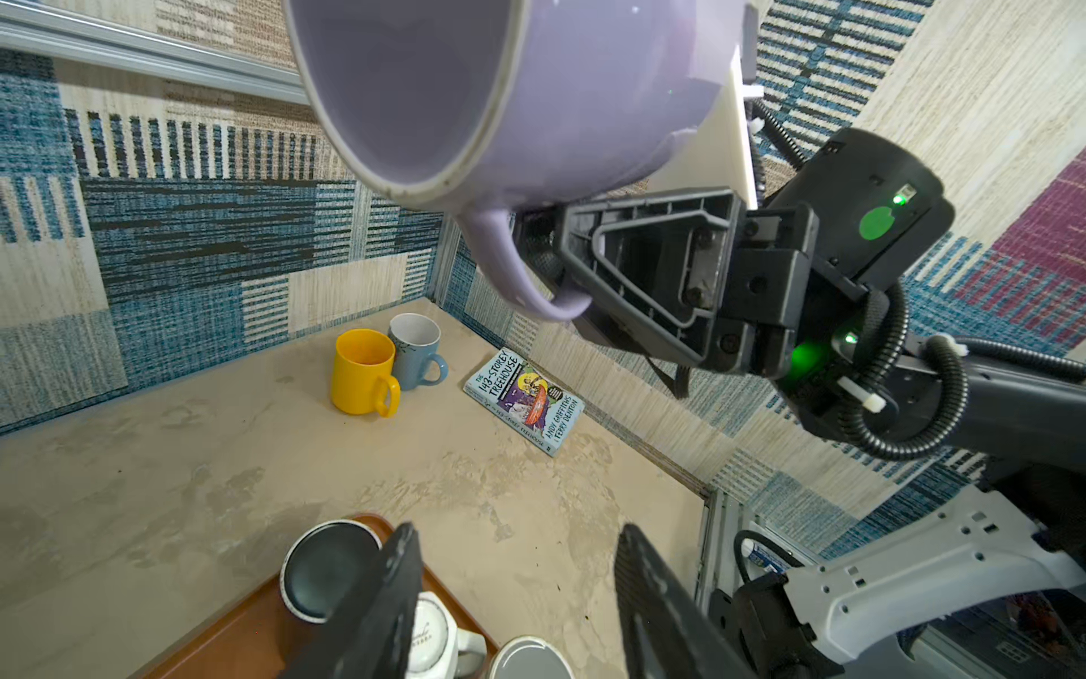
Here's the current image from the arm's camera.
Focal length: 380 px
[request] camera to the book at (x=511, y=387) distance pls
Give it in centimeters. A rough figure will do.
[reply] approximately 71 centimeters
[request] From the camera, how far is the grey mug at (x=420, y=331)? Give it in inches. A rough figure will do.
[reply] approximately 26 inches
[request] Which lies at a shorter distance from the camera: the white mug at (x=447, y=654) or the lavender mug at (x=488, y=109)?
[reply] the lavender mug
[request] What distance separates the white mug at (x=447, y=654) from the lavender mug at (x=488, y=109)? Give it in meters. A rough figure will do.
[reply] approximately 0.36 meters
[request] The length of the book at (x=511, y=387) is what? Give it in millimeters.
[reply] approximately 195 millimeters
